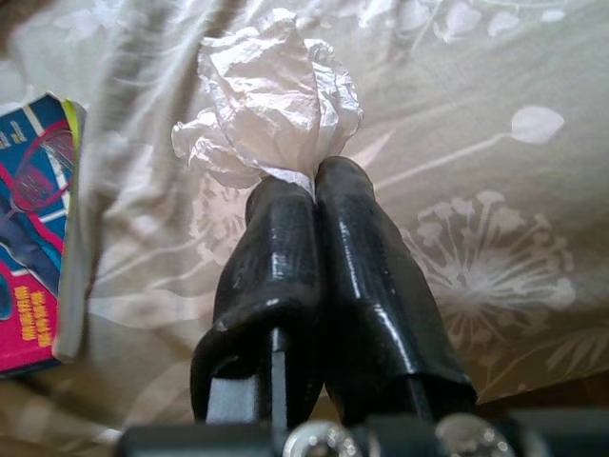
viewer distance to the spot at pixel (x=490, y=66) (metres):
0.200
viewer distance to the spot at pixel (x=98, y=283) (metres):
0.190
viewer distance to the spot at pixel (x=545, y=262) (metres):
0.182
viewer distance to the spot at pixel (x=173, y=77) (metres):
0.242
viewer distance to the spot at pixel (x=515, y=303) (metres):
0.186
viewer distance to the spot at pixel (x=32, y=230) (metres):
0.199
